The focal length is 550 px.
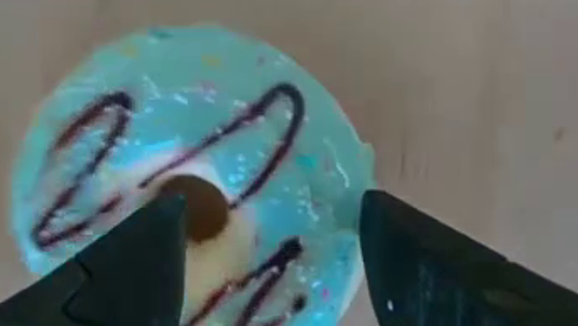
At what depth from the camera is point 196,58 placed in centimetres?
10.4

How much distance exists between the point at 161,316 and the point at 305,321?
0.040m

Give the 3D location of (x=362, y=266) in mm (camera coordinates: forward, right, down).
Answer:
(115, 15, 21)

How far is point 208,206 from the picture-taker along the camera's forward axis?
0.358 ft

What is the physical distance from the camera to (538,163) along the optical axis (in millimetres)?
142

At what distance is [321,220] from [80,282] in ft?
0.182

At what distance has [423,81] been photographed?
13.7cm

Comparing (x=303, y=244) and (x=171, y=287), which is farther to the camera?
(x=303, y=244)

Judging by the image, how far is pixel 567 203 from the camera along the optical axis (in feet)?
0.476

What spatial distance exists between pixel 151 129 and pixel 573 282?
11.6cm

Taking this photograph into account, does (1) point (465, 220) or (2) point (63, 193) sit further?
(1) point (465, 220)

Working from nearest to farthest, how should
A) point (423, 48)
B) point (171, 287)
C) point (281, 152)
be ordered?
point (171, 287) → point (281, 152) → point (423, 48)

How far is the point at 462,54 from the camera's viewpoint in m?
0.135

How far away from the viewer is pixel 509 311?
0.065 metres

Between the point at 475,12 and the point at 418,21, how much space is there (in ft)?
0.043

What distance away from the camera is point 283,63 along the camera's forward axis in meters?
0.108

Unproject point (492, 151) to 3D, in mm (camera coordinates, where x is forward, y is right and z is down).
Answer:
(142, 50, -3)
